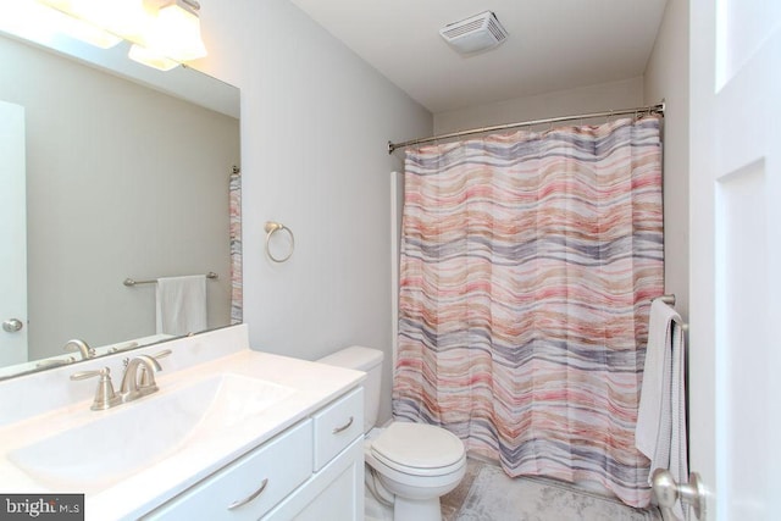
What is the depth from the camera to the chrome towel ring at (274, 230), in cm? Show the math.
Edges: (278, 222), (278, 263)
Actual span across the line of sight: about 16.8 cm
Span in the image = 263 - 222 = 41 px
Focal length: about 370 px
Depth = focal length * actual span / span in the image = 370 * 16.8 / 41 = 151.6 cm
